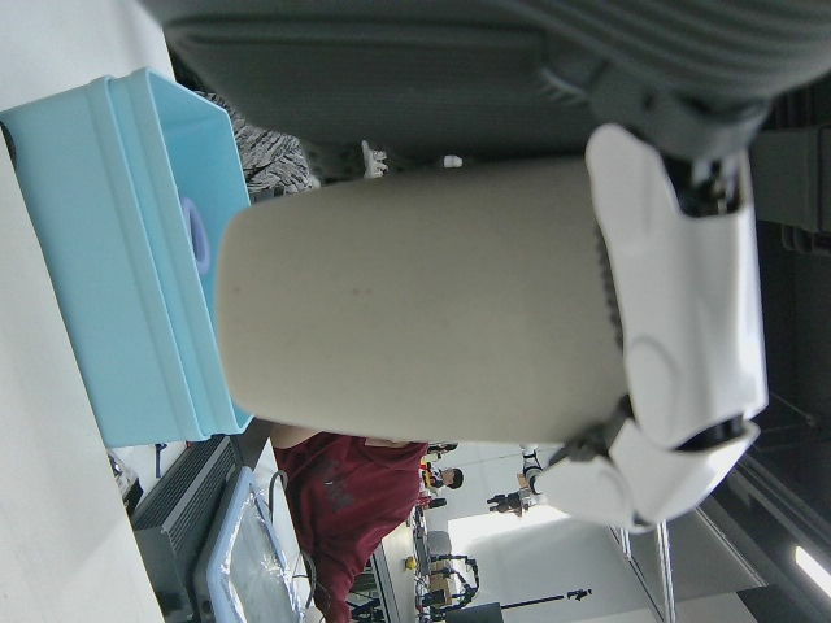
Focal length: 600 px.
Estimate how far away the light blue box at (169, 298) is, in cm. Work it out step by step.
Physical size ~ 31.2 cm
Edge pixels: (102, 78), (211, 435)
Size in the image = sqrt((211 - 102)**2 + (435 - 78)**2) = 373 px
Distance from the camera = focal length * physical size / size in the image = 600 * 31.2 / 373 = 50.2 cm
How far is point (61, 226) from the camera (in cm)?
50.4
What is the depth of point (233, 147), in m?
0.73
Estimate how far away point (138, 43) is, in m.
0.97
